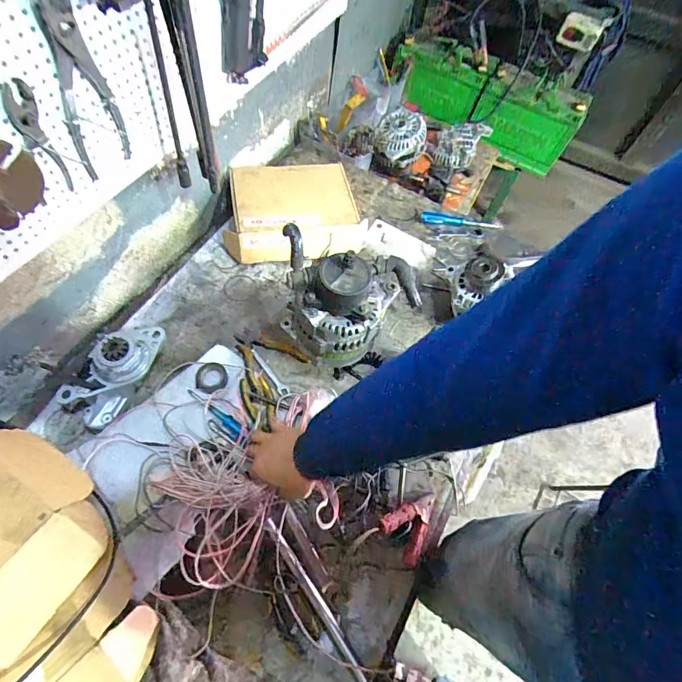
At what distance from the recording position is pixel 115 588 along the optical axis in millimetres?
514

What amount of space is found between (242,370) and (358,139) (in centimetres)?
72.5

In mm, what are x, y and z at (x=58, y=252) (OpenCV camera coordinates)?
(-451, -142, 620)

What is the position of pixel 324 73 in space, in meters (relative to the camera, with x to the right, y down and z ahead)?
(-0.050, -0.726, 1.102)

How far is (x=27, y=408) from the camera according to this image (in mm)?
730

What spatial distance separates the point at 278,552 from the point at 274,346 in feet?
1.184

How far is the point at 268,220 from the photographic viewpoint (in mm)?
867

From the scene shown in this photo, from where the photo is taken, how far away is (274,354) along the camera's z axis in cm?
80.0

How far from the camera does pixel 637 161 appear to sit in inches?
76.14

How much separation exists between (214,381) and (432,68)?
116.8 cm

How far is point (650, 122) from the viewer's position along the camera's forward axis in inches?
71.61

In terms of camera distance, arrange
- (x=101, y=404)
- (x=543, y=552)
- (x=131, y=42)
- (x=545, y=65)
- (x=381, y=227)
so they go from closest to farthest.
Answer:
1. (x=543, y=552)
2. (x=131, y=42)
3. (x=101, y=404)
4. (x=381, y=227)
5. (x=545, y=65)

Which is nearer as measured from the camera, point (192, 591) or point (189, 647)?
point (189, 647)

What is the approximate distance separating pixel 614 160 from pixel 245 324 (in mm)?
1949

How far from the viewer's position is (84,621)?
0.474 metres

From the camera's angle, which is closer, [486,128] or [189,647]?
[189,647]

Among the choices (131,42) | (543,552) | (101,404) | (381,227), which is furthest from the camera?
(381,227)

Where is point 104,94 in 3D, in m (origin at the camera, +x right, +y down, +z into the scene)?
(-0.318, -0.330, 0.522)

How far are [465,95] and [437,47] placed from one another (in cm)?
16.8

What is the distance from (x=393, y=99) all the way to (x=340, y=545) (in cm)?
128.1

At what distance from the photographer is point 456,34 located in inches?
51.57

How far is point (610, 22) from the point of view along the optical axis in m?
1.194

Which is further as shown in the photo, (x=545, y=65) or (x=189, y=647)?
(x=545, y=65)
